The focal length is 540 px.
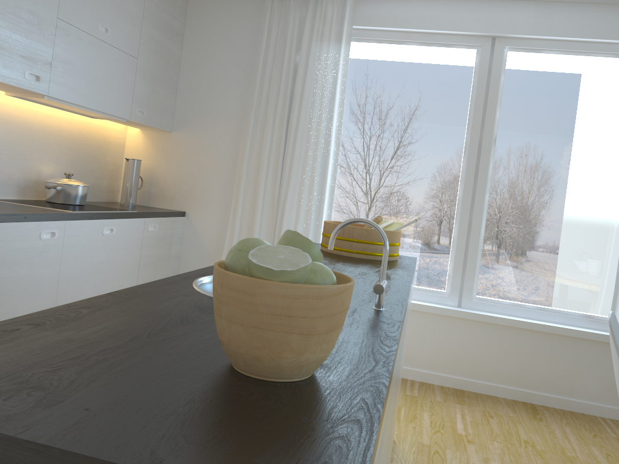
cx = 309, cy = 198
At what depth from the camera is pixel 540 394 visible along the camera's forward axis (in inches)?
141

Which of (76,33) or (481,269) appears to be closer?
(76,33)

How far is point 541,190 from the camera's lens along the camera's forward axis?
12.1 ft

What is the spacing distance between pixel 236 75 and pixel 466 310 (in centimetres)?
241

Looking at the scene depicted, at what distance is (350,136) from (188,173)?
1.28 meters

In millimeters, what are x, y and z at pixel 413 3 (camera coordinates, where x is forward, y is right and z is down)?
(3813, 743, -1386)

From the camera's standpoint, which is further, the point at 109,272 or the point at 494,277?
the point at 494,277

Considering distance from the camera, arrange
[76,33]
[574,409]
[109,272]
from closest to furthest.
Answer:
[76,33] → [109,272] → [574,409]

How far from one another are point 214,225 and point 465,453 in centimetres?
233

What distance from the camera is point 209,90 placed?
4140 millimetres

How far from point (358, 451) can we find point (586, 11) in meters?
3.82

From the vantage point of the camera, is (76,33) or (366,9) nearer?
(76,33)

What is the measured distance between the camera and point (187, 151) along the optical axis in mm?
4167

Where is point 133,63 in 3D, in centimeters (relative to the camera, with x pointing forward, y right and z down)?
(357, -117, -90)

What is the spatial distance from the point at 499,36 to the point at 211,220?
248cm

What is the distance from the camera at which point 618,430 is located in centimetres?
329

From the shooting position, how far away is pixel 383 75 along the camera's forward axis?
394 cm

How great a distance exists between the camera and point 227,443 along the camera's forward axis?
21.1 inches

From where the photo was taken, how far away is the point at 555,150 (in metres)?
3.68

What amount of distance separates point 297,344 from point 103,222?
2703mm

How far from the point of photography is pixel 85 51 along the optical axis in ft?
10.1

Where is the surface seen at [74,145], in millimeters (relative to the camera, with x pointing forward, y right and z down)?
(3682, -1620, -361)

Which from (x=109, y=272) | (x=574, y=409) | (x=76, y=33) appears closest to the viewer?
(x=76, y=33)
